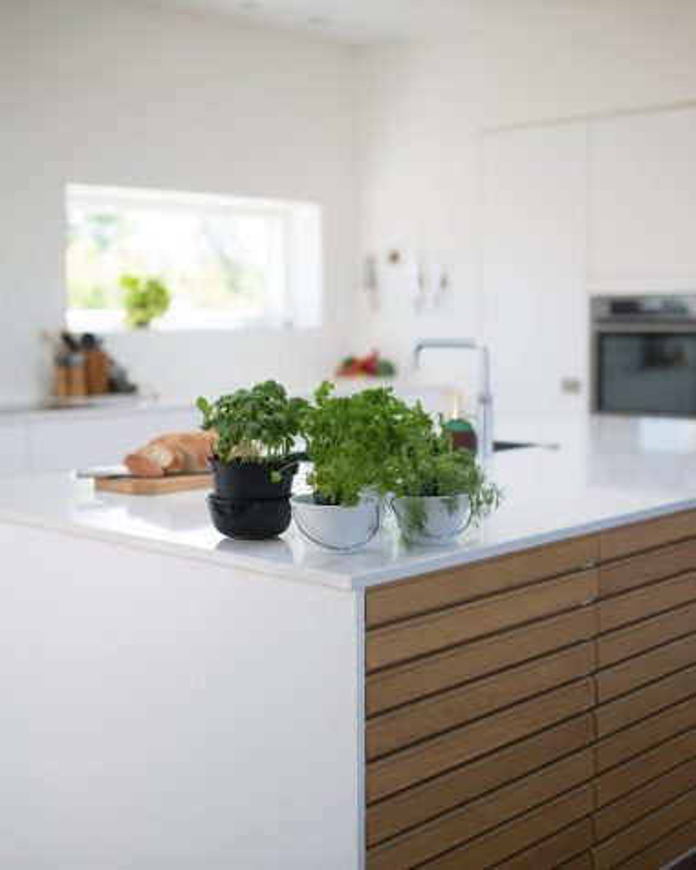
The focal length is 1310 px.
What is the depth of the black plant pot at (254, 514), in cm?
228.7
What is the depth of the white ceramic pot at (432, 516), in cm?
223.4
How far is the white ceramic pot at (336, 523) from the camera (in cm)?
215.0
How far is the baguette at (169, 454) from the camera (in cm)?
295.1
